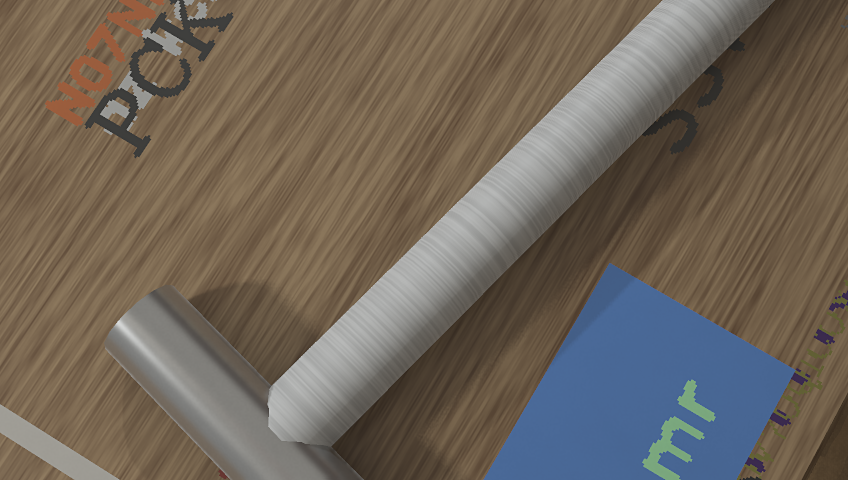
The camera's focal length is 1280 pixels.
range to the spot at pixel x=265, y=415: 36 centimetres
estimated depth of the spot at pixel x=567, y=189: 38 centimetres
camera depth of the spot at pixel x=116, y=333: 37 centimetres
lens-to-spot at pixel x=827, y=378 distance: 39 centimetres
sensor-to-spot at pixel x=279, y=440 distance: 36 centimetres
